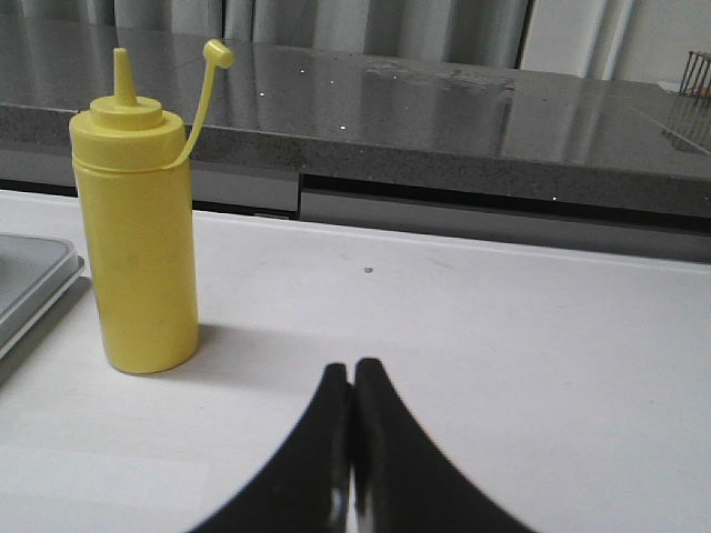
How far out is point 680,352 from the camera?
43.7 cm

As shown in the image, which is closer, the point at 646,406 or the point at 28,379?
the point at 28,379

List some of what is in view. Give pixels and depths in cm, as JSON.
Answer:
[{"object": "bottle", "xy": [134, 239], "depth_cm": 32.3}]

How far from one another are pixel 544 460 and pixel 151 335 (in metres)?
0.26

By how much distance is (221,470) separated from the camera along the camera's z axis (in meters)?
0.30

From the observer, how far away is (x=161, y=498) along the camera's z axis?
0.28 m

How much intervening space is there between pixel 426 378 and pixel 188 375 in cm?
16.3

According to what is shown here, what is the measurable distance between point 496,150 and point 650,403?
0.29 metres

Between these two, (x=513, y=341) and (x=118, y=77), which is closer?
(x=118, y=77)

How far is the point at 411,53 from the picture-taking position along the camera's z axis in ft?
3.68

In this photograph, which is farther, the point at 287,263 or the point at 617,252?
the point at 617,252

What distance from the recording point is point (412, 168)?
55.3cm

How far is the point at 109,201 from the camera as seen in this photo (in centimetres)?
30.7

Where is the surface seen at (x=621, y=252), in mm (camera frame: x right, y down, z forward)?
(291, -1, 596)

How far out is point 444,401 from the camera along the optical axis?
0.36 m

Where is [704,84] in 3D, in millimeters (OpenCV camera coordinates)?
(624, -299, 976)

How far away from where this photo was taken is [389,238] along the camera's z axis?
1.900ft

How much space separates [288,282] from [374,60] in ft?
2.18
